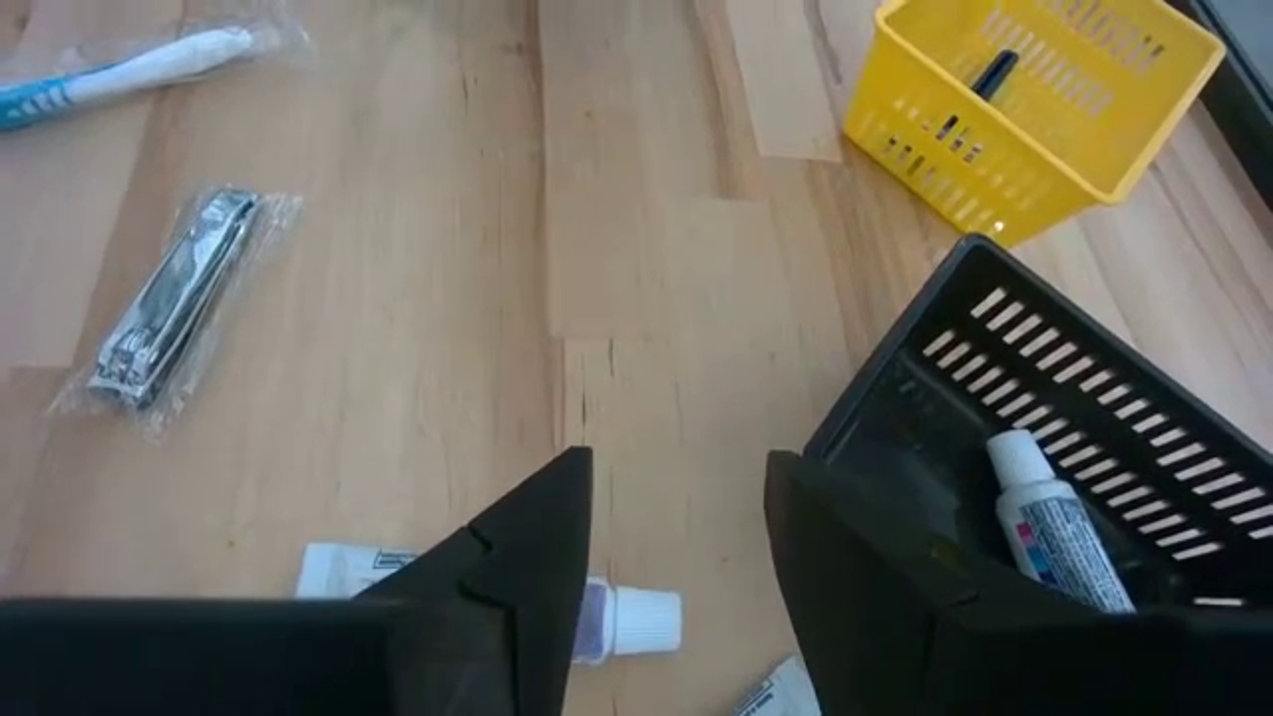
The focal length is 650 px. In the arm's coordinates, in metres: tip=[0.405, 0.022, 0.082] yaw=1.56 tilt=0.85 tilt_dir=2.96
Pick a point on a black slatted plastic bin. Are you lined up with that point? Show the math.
Black slatted plastic bin: at (1055, 458)
Where the gripper would land if lowered straight down: (606, 567)
Gap right in the image ≈ 0.162 m
Gap up in the image ≈ 0.042 m
Image right, in the arm's axes = (cos(yaw), sin(yaw)) = (cos(1.56), sin(1.56)) = (0.011, 1.000)
Image up, in the arm's axes = (-sin(yaw), cos(yaw)) = (-1.000, 0.011)
Move = gap right * image right + gap up * image up = 0.162 * (0.011, 1.000) + 0.042 * (-1.000, 0.011) = (-0.040, 0.162) m
Target = tip + move = (0.405, 0.022) + (-0.040, 0.162) = (0.365, 0.184) m
Distance to move = sqrt((-0.040)^2 + 0.162^2) = 0.167 m
Lined up (within 0.02 m)? 0.167 >= 0.02, so no
